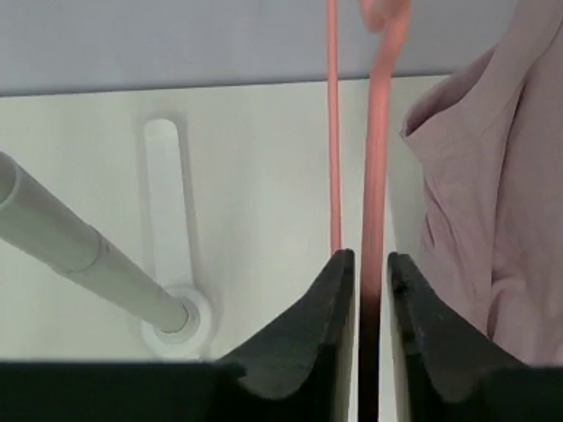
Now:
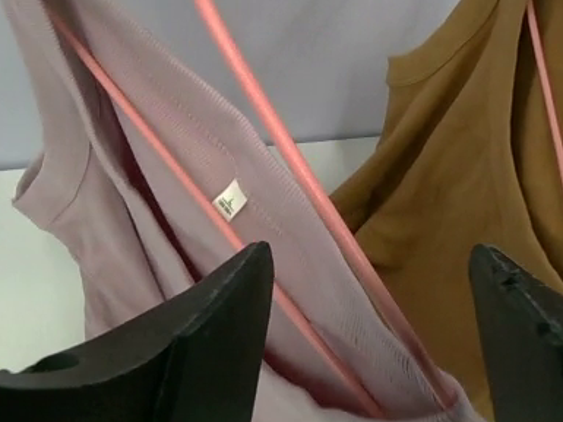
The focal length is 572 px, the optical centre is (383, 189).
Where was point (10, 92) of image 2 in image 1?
[344, 7]
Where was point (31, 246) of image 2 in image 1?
[337, 151]
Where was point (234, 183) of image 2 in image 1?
out of view
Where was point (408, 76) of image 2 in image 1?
out of view
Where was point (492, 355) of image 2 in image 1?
on the gripper
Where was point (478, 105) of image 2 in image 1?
out of view
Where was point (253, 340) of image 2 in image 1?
on the gripper
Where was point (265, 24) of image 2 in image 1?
out of view
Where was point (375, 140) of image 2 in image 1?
out of view
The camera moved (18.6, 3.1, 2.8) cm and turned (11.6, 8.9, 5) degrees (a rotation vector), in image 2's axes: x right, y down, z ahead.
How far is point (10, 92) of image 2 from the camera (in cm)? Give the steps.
In image 1: (344, 7)
Lens distortion: small
Corrected for the turn = (344, 7) rotated by (-11.6, -8.9, -5) degrees = (246, 133)
Shift in x = 246 − 10 = 236 px
Pixels from centre = 246 − 383 = -137 px
Depth = (focal length × move right − pixels from centre × move ahead) / shift = (572 × 18.6 − (-137) × 2.8) / 236 = (10639.2 − (-383.6)) / 236 = 11022.8 / 236 = 46.7 cm
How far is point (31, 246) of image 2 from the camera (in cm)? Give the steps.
In image 1: (337, 151)
Lens distortion: small
Corrected for the turn = (337, 151) rotated by (-11.6, -8.9, -5) degrees = (247, 276)
Shift in x = 247 − 31 = 216 px
Pixels from centre = 247 − 383 = -136 px
Depth = (focal length × move right − pixels from centre × move ahead) / shift = (572 × 18.6 − (-136) × 2.8) / 216 = (10639.2 − (-380.8)) / 216 = 11020 / 216 = 51.0 cm
